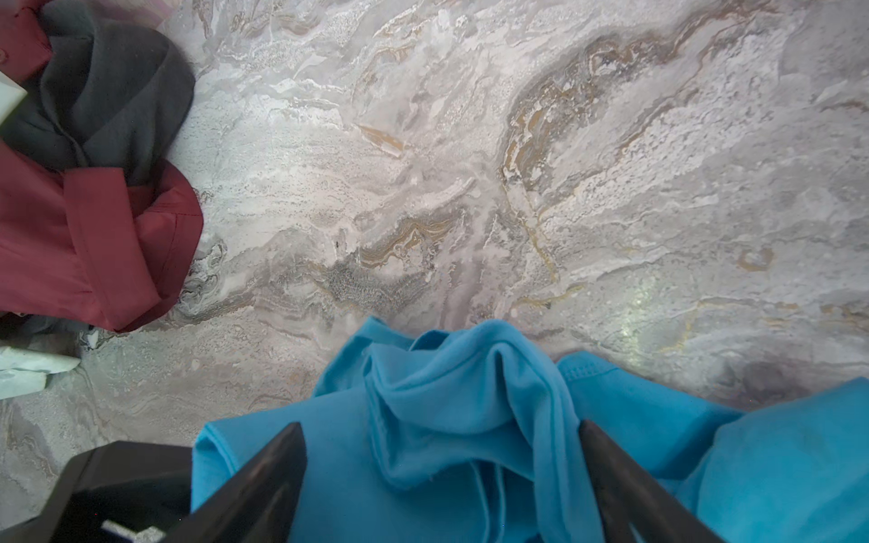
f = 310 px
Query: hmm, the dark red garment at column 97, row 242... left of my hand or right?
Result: Left.
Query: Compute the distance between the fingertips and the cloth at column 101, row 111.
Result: About 42 centimeters.
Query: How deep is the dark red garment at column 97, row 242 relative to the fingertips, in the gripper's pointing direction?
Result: About 17 centimeters.
